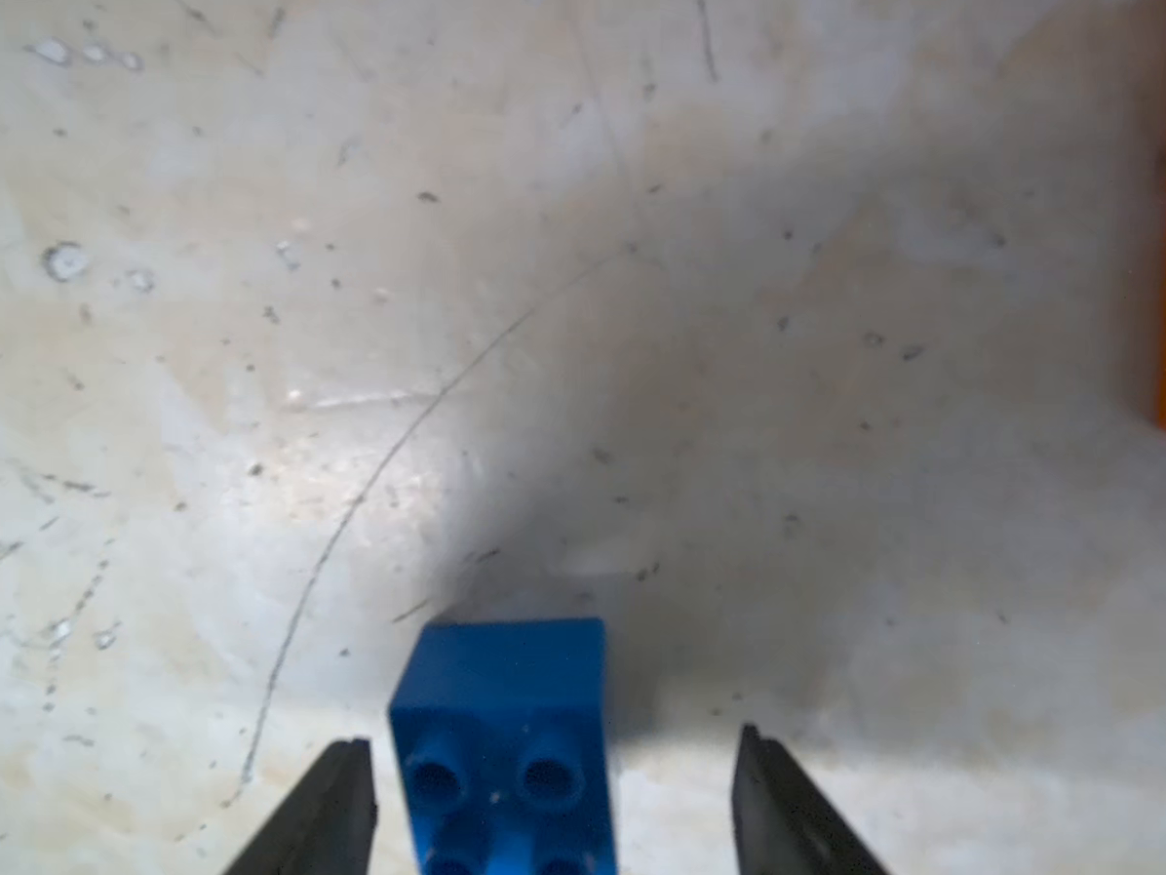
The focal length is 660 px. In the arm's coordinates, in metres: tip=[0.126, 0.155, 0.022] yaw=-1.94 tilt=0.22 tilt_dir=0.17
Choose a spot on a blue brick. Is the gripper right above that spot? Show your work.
Blue brick: at (505, 760)
Where the gripper would land: (534, 778)
Gap right in the image ≈ -0.003 m
Gap up in the image ≈ 0.008 m
Image right, in the arm's axes = (cos(yaw), sin(yaw)) = (cos(-1.94), sin(-1.94)) = (-0.361, -0.933)
Image up, in the arm's axes = (-sin(yaw), cos(yaw)) = (0.933, -0.361)
Move = gap right × image right + gap up × image up = -0.003 × (-0.361, -0.933) + 0.008 × (0.933, -0.361) = (0.009, 0.000) m
New position = tip + move = (0.126, 0.155) + (0.009, 0.000) = (0.135, 0.155) m
Length of the move = √(0.009² + 0.000²) = 0.009 m
Lined up (within 0.02 m)? 0.009 < 0.02, so yes
